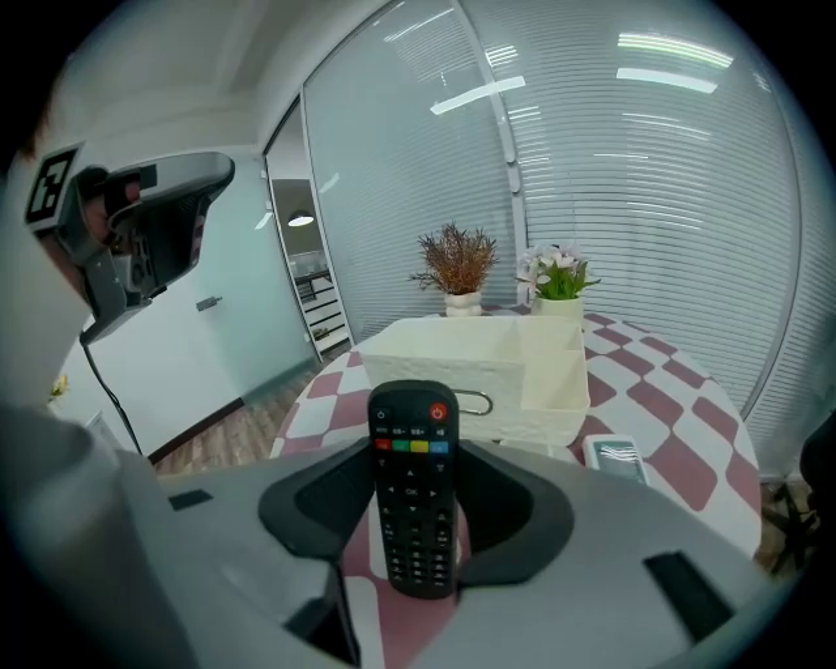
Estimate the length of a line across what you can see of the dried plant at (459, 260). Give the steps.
Actual size ≈ 18.0 cm
Opposite edges: (422, 251), (489, 269)
Apparent size = √((489 - 422)² + (269 - 251)²) = 69 px
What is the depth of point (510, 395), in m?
0.162
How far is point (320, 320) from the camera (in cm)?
233.2
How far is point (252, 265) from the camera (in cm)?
139.6
